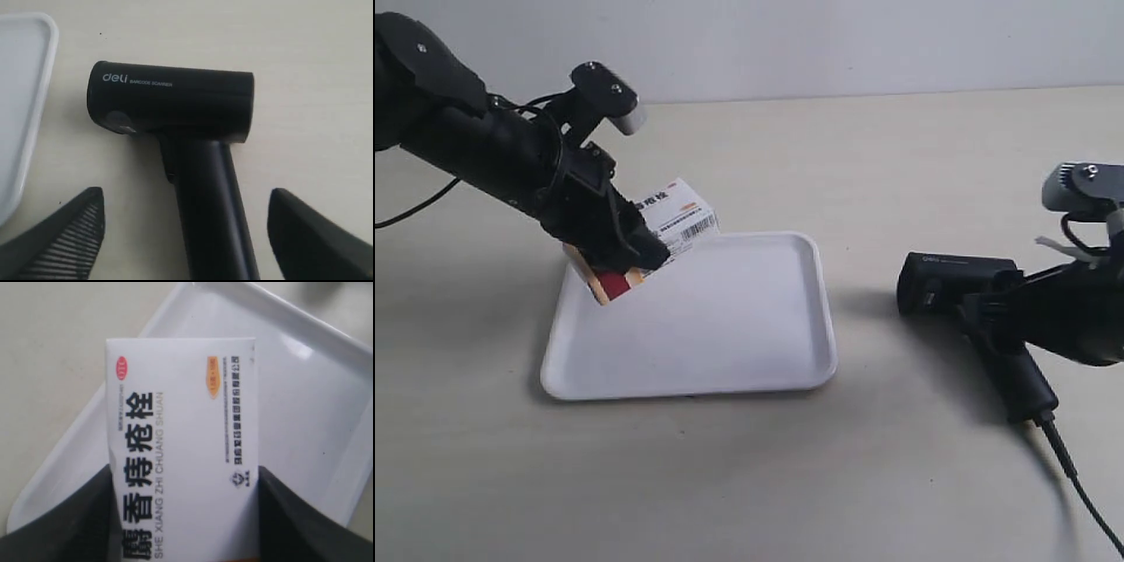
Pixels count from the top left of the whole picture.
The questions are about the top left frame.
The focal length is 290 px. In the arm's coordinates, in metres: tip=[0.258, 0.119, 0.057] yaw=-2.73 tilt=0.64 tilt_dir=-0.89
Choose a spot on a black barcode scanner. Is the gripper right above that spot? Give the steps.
Black barcode scanner: at (192, 117)
Spot straight below the gripper: (198, 204)
Gap right in the picture ≈ -0.003 m
Gap up in the picture ≈ 0.049 m
Picture right, in the arm's axes = (cos(yaw), sin(yaw)) = (cos(-2.73), sin(-2.73)) = (-0.916, -0.400)
Picture up, in the arm's axes = (-sin(yaw), cos(yaw)) = (0.400, -0.916)
Move = gap right × picture right + gap up × picture up = -0.003 × (-0.916, -0.400) + 0.049 × (0.400, -0.916) = (0.022, -0.044) m
New position = tip + move = (0.258, 0.119) + (0.022, -0.044) = (0.280, 0.075) m
Distance to move = √(0.022² + (-0.044)²) = 0.049 m
Lined up (within 0.02 m)? 0.049 ≥ 0.02, so no
